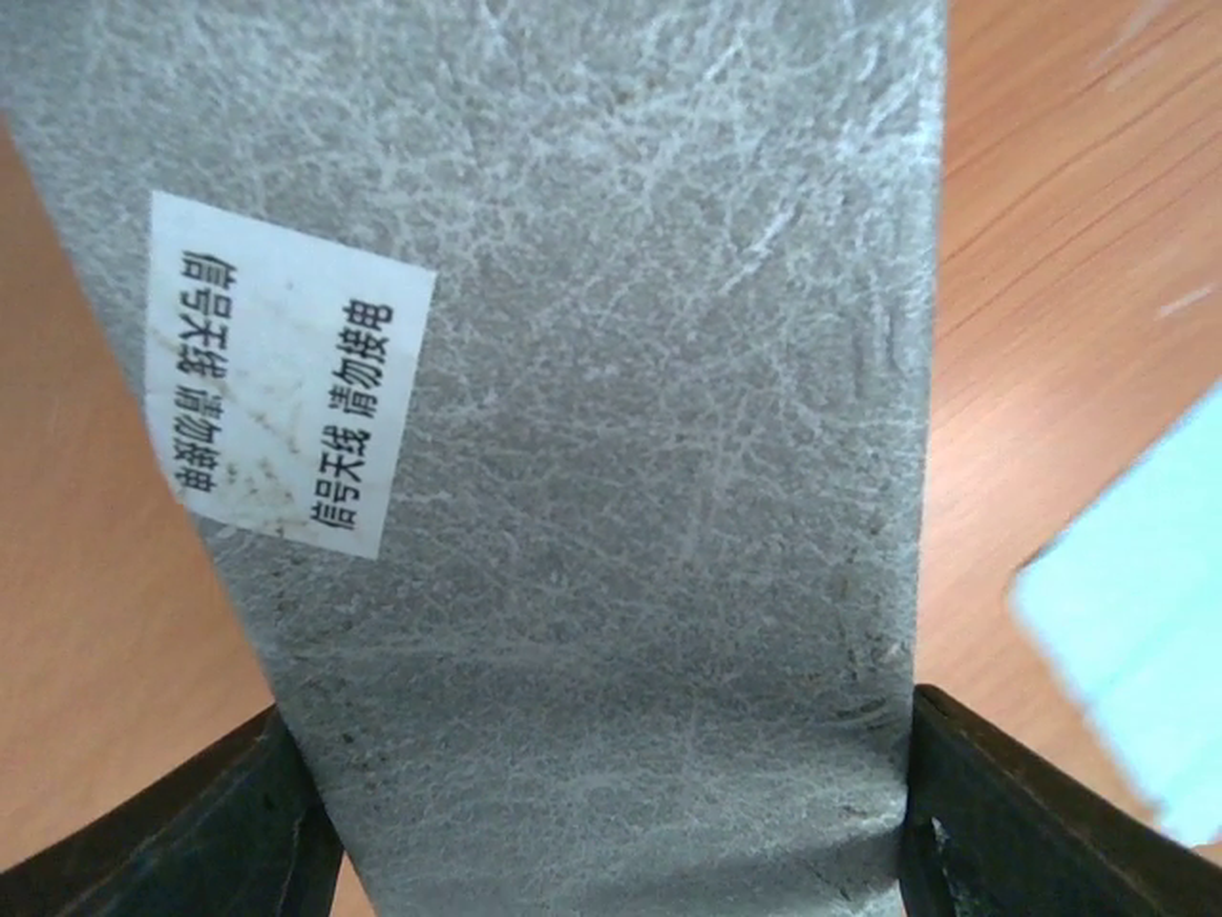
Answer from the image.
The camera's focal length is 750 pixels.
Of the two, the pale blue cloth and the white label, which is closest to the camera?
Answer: Should be the white label.
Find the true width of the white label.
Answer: 22 millimeters wide.
